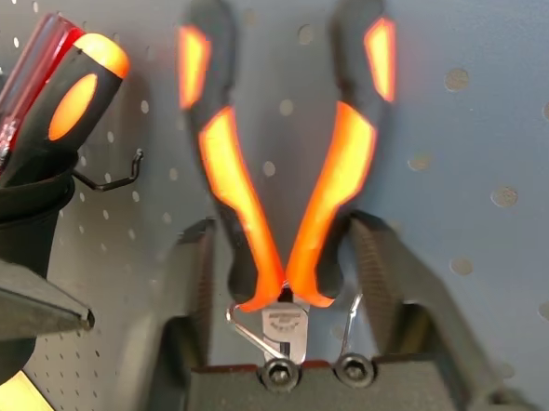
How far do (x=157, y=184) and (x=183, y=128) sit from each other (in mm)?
39

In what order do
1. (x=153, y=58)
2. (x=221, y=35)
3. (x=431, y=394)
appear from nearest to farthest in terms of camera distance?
(x=431, y=394) → (x=221, y=35) → (x=153, y=58)

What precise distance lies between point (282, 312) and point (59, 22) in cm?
16.5

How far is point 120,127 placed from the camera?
0.675ft

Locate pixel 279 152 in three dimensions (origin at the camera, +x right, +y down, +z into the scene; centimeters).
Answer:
(0.2, -2.2, 15.2)

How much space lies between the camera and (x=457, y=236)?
0.123 m

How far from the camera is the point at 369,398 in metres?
0.069

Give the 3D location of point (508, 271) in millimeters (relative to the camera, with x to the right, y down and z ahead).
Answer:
(74, 21, 117)

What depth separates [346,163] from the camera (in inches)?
4.78

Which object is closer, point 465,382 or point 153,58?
point 465,382

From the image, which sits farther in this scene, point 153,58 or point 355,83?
point 153,58

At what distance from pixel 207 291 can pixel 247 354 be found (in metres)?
0.096

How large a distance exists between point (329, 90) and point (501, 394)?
0.104 m

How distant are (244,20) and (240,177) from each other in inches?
2.73

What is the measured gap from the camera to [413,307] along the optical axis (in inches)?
3.75

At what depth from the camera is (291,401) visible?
69 mm

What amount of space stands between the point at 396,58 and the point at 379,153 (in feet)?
0.105

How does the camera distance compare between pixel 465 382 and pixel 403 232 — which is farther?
pixel 403 232

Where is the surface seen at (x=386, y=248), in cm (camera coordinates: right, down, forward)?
(3.5, 1.3, 11.6)

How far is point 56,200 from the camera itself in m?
0.157

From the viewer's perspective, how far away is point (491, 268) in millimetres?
120

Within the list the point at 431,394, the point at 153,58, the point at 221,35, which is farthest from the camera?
the point at 153,58

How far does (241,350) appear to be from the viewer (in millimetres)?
192
